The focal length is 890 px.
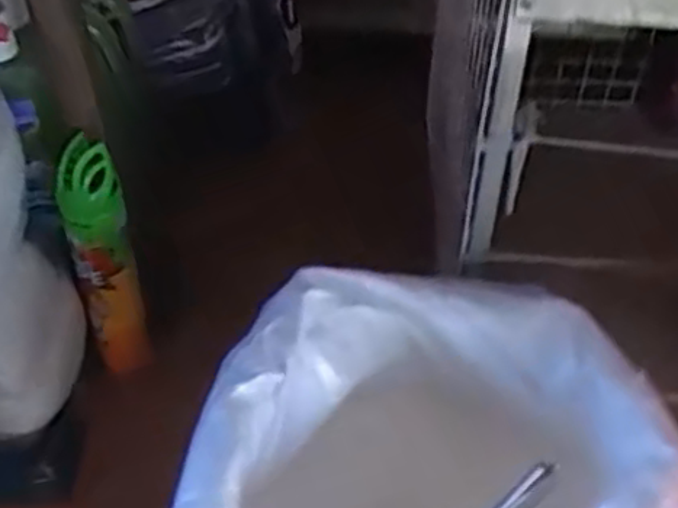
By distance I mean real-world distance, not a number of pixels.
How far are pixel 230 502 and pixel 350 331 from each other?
0.182 m

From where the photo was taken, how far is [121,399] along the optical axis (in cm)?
101.4

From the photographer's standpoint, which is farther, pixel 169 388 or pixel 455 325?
pixel 169 388

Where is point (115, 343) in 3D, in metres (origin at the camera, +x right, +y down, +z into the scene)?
(-0.264, 0.105, 1.039)

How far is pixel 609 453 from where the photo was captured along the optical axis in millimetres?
694

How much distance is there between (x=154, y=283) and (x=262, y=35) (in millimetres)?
551

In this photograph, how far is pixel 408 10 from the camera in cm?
153.3

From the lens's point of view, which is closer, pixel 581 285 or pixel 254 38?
pixel 581 285

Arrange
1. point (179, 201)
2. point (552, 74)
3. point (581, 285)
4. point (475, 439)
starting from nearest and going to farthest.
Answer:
point (475, 439), point (581, 285), point (552, 74), point (179, 201)

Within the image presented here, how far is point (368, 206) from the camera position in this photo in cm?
156.7

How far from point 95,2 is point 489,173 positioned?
0.581 metres

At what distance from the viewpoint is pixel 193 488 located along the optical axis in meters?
0.659

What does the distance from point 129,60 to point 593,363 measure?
0.810 meters

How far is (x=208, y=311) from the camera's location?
1.690m

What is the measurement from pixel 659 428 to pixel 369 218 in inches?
36.87

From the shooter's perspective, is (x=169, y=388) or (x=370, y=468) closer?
(x=370, y=468)

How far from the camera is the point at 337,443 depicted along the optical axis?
2.440 ft

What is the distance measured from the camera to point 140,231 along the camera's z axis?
161.0cm

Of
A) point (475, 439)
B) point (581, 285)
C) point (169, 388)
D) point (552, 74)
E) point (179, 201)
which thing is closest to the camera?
point (475, 439)

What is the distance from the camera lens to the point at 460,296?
2.476ft

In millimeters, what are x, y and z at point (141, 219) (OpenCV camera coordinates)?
(-354, -61, 1591)

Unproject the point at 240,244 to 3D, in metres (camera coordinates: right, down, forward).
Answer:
(-0.181, -0.017, 1.631)

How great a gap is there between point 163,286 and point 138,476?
27.22 inches
